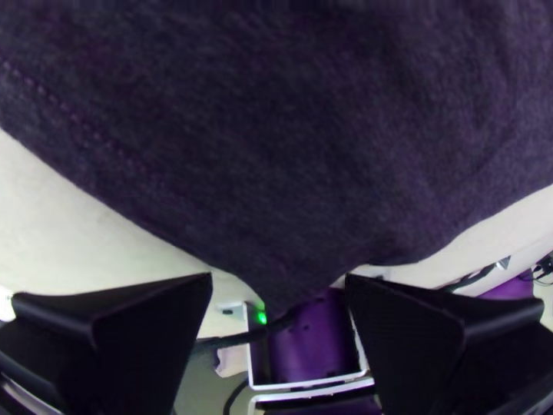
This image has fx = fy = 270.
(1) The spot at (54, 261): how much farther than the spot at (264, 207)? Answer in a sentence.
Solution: How much farther the spot at (54, 261) is than the spot at (264, 207) from the camera: 0.024 metres.
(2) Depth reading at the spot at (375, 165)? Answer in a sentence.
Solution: The distance from the camera to the spot at (375, 165) is 0.067 metres.
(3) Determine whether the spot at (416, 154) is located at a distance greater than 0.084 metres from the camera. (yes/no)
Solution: No
